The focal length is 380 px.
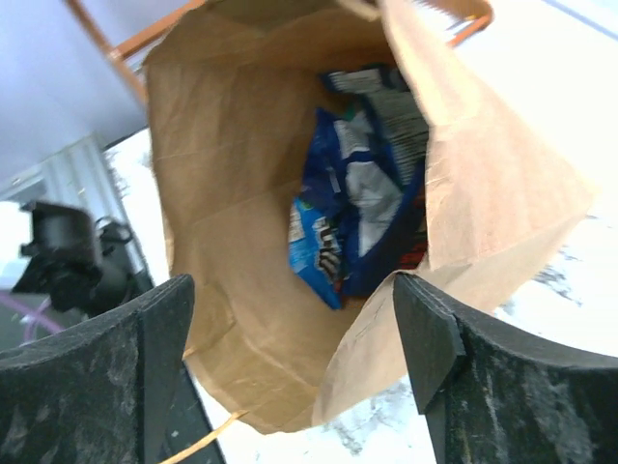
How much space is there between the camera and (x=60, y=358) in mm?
71

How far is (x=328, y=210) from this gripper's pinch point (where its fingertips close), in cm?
22.7

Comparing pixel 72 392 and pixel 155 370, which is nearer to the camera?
pixel 72 392

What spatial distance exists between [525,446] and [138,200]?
0.542 meters

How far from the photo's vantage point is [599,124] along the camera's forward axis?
470 millimetres

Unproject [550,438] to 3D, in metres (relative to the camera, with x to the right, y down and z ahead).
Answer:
(0.038, 0.033, 0.060)

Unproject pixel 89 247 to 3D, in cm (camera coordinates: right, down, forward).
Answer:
(-21.5, 1.4, 36.5)

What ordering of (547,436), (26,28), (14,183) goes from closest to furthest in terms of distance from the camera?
(547,436) → (26,28) → (14,183)

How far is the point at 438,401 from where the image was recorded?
0.102m

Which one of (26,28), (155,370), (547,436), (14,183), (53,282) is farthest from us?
(14,183)

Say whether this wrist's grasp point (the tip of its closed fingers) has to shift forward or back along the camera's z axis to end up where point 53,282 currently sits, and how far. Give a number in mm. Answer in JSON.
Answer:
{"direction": "forward", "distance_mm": 196}

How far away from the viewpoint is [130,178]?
1.791 ft

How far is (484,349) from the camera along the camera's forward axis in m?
0.077

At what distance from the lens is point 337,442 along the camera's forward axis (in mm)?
356

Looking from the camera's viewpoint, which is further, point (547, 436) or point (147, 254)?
point (147, 254)

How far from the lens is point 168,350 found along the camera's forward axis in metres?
0.121

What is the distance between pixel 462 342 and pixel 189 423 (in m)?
0.365

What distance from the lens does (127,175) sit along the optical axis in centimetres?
55.0

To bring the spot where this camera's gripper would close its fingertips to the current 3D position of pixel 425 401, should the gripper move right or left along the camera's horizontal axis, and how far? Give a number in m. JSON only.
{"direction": "right", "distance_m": 0.041}

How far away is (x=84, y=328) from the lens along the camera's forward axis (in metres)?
0.092

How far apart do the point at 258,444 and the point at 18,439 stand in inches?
13.69

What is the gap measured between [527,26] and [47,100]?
2.331ft

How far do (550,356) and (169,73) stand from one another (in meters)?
0.239

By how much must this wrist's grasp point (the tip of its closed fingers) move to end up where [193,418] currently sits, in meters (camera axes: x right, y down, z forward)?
(-0.110, 0.166, 0.228)

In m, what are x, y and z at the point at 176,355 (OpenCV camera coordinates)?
(-0.046, 0.041, 0.128)

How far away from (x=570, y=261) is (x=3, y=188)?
30.35 inches

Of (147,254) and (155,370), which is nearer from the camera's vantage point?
(155,370)
